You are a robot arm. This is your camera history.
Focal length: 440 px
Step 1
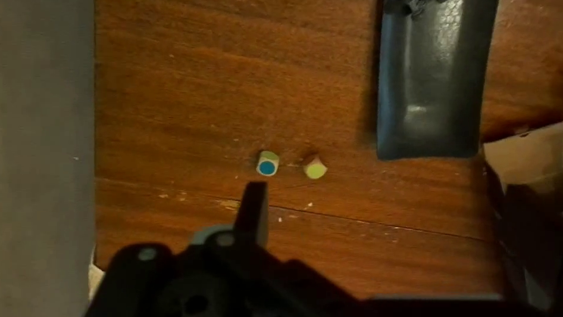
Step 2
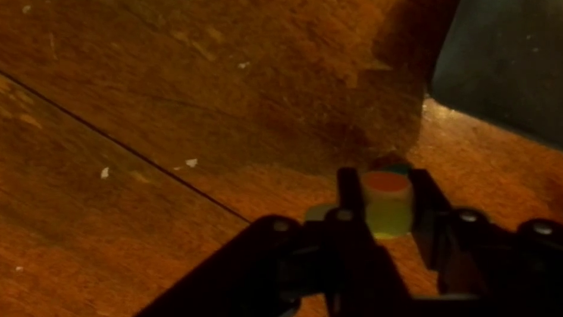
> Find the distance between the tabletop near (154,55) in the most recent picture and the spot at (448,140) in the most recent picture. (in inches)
5.1 inches
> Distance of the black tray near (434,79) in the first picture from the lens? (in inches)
16.1 inches
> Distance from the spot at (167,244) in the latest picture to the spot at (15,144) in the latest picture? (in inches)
3.1 inches
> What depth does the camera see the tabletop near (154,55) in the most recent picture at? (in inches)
7.1 inches
